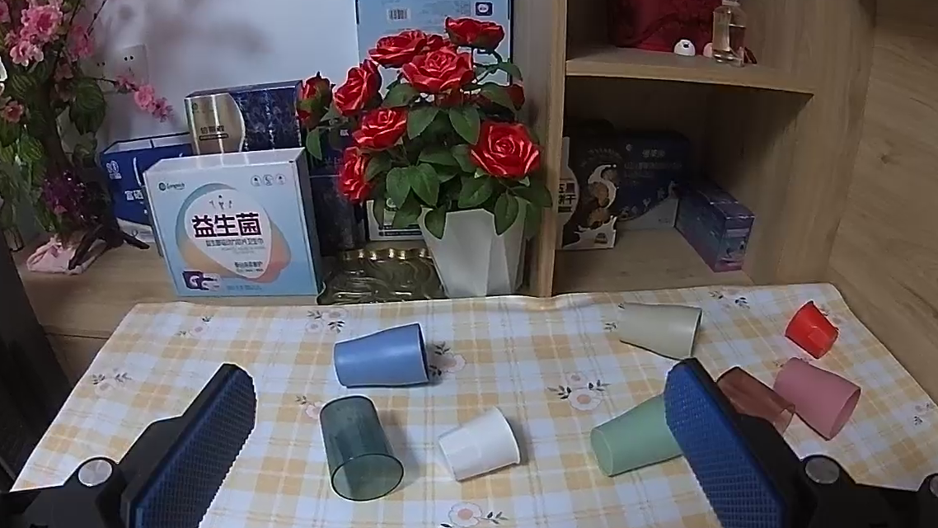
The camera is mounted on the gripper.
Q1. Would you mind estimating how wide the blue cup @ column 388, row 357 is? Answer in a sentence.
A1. A gripper closing on the blue cup @ column 388, row 357 needs an opening of about 6.3 cm.

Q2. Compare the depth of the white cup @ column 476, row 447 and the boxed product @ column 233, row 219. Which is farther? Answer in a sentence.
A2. As for the white cup @ column 476, row 447 and the boxed product @ column 233, row 219, the farther away is the boxed product.

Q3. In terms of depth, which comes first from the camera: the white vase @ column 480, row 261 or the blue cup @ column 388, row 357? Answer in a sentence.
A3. Between the blue cup @ column 388, row 357 and the white vase @ column 480, row 261, the nearer to the camera turns out to be the blue cup.

